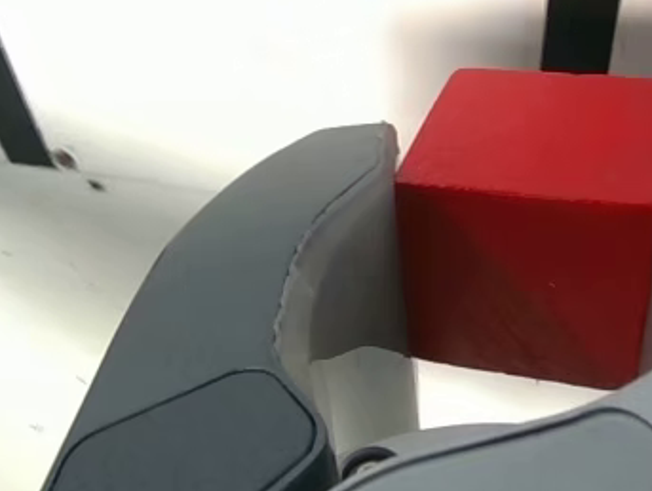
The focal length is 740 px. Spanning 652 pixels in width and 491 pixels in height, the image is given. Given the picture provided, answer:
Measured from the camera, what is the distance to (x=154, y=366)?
80mm

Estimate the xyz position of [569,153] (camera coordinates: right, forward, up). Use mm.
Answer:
(37, 109, 14)

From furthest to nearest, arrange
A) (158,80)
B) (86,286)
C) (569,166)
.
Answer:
1. (86,286)
2. (158,80)
3. (569,166)

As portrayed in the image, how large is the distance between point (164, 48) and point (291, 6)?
4.6cm

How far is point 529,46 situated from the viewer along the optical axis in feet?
0.62

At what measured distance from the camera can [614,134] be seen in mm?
112

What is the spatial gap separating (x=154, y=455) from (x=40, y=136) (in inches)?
8.79

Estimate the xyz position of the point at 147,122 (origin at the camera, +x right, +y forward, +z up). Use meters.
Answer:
(-0.059, 0.250, 0.041)

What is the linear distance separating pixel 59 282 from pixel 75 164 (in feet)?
0.25

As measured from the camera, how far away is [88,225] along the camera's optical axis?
0.30 m

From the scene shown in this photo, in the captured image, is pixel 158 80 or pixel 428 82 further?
pixel 158 80

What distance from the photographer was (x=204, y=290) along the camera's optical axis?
3.44 inches

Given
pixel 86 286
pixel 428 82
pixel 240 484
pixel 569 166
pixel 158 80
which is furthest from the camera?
pixel 86 286

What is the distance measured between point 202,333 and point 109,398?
0.037ft

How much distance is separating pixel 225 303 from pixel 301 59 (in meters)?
0.14

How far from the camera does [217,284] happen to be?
0.288ft

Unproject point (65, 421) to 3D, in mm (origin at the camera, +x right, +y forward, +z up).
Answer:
(-140, 423, -95)

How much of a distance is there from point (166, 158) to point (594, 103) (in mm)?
171

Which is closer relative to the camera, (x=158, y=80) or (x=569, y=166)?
(x=569, y=166)

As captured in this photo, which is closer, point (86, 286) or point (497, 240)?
point (497, 240)

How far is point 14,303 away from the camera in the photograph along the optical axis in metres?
0.35

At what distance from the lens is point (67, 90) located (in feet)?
0.82

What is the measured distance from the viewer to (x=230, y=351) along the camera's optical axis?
0.08 meters
